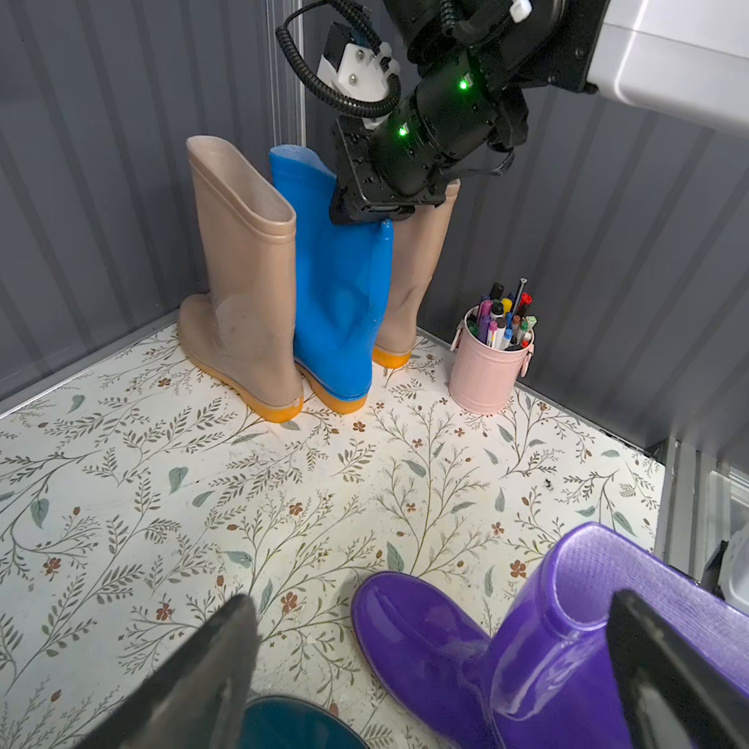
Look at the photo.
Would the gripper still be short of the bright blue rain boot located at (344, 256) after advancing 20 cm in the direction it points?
Yes.

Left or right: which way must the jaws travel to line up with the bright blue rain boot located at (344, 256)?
left

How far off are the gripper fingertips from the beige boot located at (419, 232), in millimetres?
439

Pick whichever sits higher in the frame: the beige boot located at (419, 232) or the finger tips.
The beige boot located at (419, 232).

